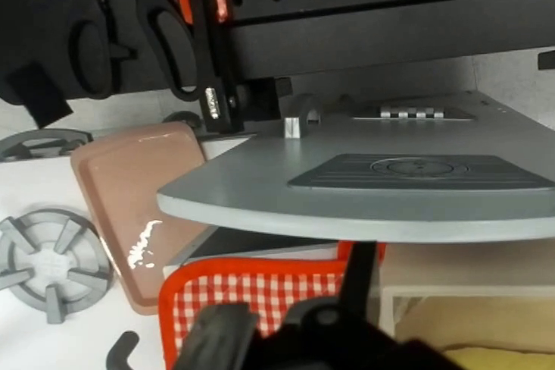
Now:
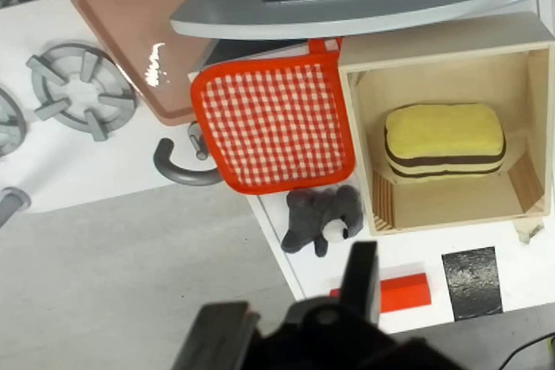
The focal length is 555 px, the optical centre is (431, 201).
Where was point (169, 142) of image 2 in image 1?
[134, 338]
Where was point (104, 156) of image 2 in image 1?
[54, 342]
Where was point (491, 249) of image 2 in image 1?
out of view
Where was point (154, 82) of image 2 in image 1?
[137, 263]
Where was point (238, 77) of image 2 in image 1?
[231, 279]
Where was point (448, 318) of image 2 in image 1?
out of view
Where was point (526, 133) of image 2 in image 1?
out of view
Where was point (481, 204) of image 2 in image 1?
out of view
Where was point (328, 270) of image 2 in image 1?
out of view
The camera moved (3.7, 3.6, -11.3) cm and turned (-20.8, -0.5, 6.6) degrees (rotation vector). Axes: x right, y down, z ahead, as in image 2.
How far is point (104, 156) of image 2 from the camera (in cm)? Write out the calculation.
Same point in image 1: (54, 342)
Lens distortion: small
Corrected for the turn = (54, 342) rotated by (20.8, 0.5, -6.6) degrees = (81, 178)
Disparity in x = 81 - 104 = -23 px
Pixels from centre = 81 - 431 = -350 px
Depth = (focal length × move right - pixels from centre × move ahead) / disparity = (555 × 3.7 - (-350) × (-11.3)) / (-23) = (2053.5 - 3955) / (-23) = -1901.5 / (-23) = 82.7 cm
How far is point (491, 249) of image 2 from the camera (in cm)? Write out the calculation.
Same point in image 1: out of view, so can't triangulate
Estimated depth ≈ 49.3 cm
